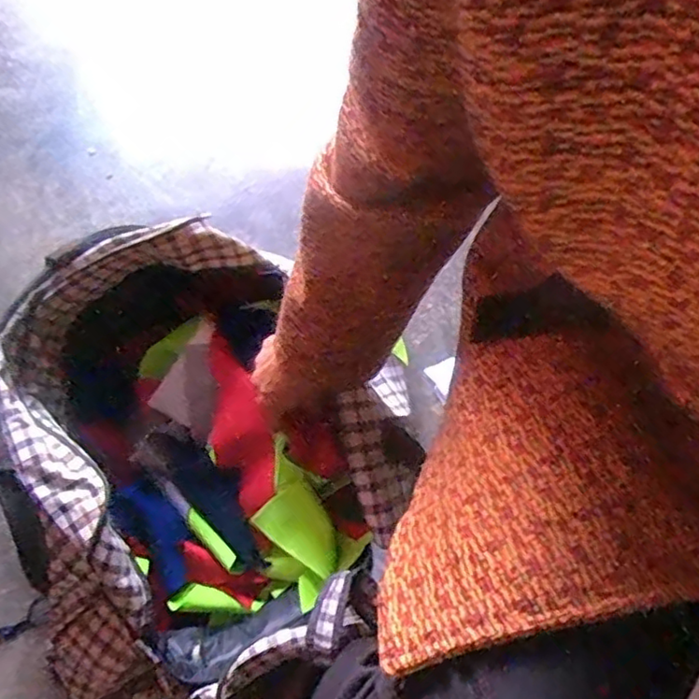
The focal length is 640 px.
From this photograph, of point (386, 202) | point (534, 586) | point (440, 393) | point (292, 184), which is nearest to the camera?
point (534, 586)

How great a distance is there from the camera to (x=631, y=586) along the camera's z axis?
0.891ft

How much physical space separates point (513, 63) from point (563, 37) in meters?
0.02

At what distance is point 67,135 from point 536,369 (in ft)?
2.76

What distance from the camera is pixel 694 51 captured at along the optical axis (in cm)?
17.6

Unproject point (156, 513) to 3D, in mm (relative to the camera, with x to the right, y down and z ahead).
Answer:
(-196, 167, 647)

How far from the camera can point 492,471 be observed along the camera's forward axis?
0.32 metres

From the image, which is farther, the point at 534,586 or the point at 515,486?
the point at 515,486

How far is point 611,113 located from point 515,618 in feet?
0.66

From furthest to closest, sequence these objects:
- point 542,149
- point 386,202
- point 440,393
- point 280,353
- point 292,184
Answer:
point 292,184, point 440,393, point 280,353, point 386,202, point 542,149

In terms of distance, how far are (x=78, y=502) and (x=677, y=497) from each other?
45.4 centimetres

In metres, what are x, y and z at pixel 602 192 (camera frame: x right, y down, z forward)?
(0.091, -0.056, 0.229)

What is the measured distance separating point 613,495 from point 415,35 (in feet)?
0.71

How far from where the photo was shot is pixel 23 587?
672mm

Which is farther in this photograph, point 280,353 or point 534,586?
point 280,353

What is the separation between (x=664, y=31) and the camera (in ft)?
0.60

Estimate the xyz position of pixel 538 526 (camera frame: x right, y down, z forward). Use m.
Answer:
(0.085, 0.080, 0.287)

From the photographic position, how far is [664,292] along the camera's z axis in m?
0.22

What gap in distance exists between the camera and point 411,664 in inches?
10.84

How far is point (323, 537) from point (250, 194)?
505 millimetres

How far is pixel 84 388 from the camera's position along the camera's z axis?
25.56 inches

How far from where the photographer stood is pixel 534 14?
7.84 inches
